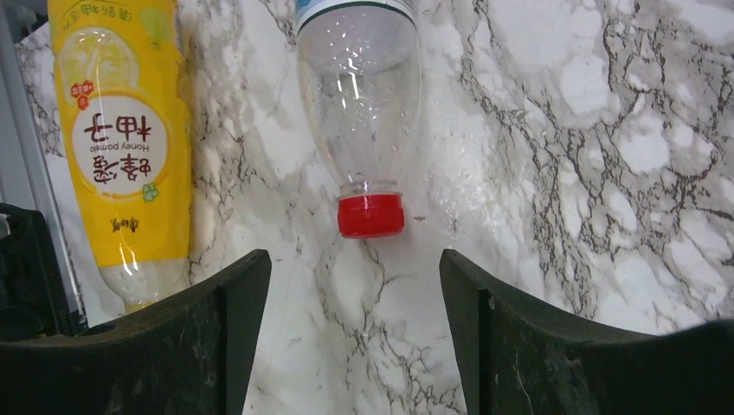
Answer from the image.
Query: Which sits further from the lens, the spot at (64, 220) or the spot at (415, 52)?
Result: spot at (64, 220)
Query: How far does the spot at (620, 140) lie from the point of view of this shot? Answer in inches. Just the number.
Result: 7.5
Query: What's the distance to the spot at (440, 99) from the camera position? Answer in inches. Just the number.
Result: 8.5
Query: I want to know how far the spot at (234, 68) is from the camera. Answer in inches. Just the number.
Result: 9.9
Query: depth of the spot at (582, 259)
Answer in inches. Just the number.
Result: 7.4
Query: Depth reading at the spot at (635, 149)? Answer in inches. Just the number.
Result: 7.4
